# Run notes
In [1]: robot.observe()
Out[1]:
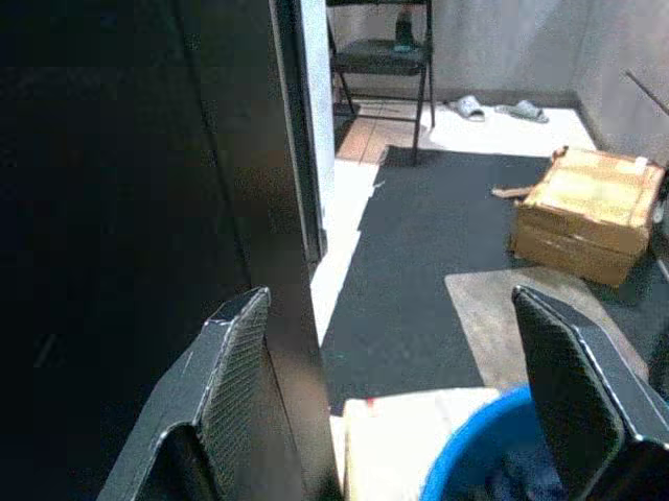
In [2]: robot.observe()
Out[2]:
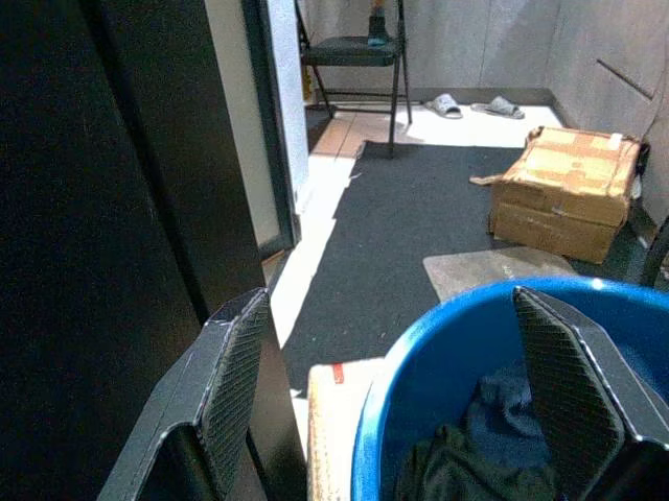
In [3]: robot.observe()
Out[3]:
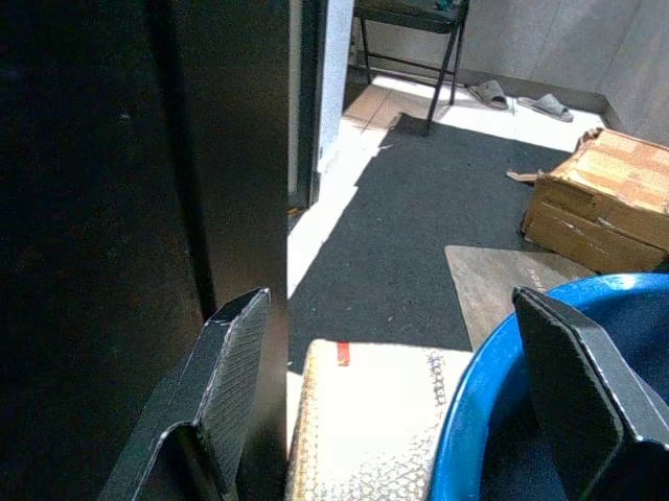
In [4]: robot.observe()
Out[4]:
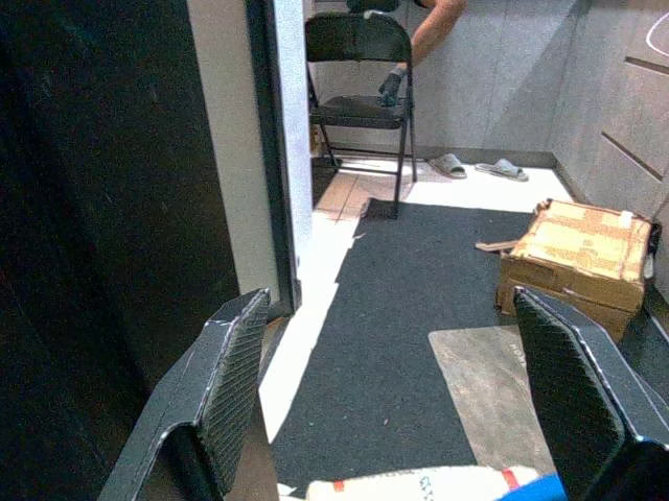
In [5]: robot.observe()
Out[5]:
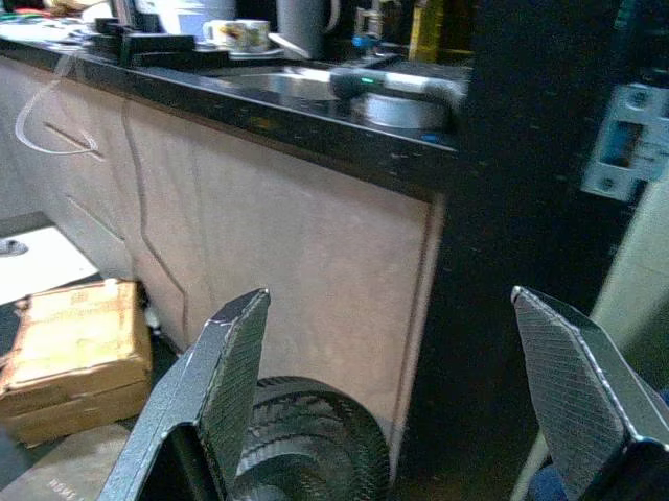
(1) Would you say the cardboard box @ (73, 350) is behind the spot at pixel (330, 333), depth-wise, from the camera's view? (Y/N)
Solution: Y
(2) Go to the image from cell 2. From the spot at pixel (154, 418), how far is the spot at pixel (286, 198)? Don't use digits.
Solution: forty-three inches
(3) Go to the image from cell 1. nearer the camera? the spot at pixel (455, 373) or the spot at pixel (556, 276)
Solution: the spot at pixel (455, 373)
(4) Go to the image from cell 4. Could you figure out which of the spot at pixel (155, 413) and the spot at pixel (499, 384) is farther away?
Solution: the spot at pixel (499, 384)
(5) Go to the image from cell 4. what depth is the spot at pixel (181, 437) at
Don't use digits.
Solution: three inches
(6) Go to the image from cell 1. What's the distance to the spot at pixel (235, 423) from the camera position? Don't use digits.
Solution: three inches
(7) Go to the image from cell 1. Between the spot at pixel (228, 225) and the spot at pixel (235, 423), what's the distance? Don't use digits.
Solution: six inches
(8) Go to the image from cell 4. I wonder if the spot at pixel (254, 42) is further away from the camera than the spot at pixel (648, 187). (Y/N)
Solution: N
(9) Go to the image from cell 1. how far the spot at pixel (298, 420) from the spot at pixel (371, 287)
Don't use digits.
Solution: thirty-one inches
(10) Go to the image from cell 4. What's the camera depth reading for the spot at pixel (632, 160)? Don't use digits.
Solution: fifty inches
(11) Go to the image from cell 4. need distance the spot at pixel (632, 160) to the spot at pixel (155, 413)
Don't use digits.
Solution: sixty-one inches
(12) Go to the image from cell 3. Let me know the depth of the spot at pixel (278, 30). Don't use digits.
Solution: eight inches
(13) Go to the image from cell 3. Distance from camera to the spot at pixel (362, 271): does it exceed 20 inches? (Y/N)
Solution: Y
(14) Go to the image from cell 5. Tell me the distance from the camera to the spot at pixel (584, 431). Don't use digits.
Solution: three inches
